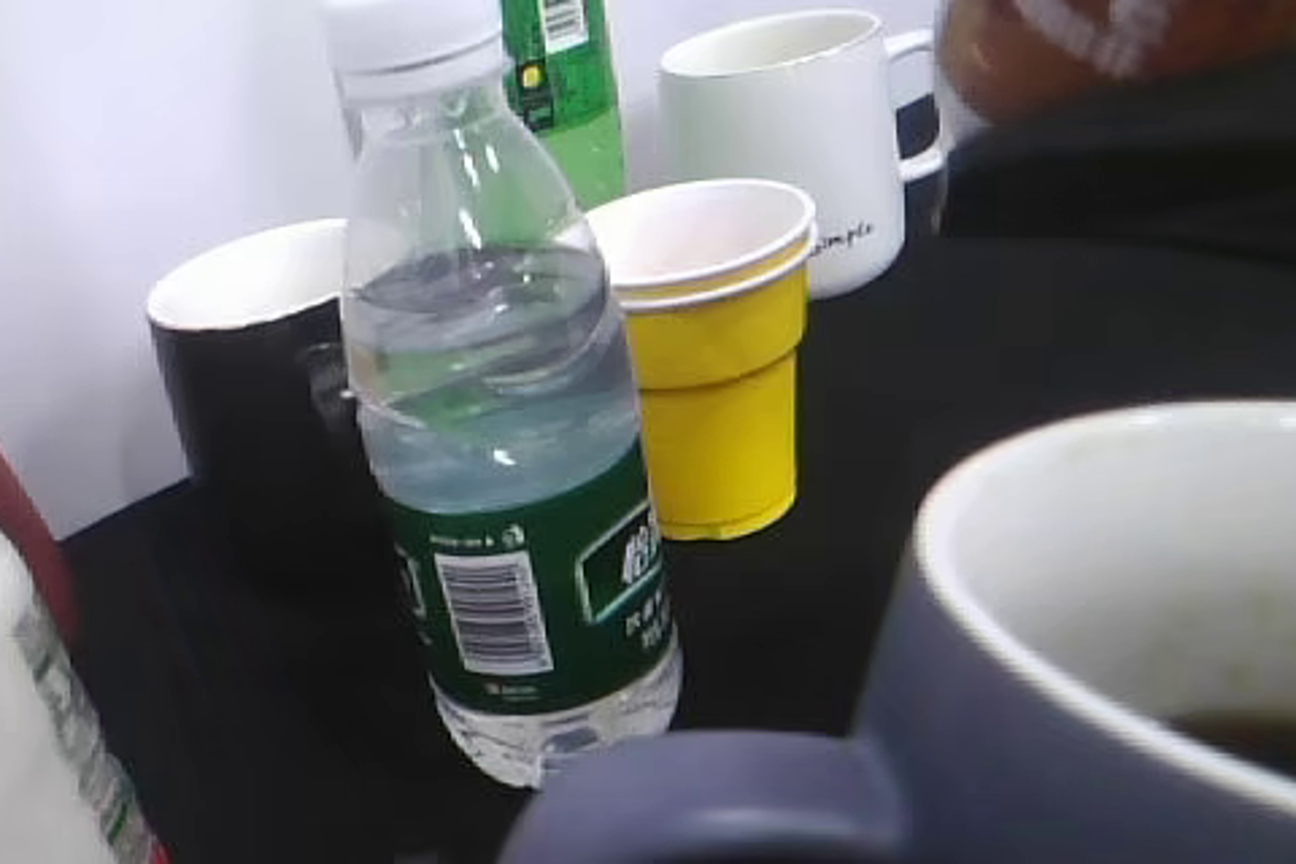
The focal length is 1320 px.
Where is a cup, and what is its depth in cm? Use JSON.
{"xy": [706, 257], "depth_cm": 36.8}
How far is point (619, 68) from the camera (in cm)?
54.4
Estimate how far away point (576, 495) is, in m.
0.266
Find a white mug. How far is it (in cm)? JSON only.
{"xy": [778, 95], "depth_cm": 47.2}
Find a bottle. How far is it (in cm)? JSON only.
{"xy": [484, 325], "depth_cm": 25.0}
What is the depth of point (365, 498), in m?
0.372
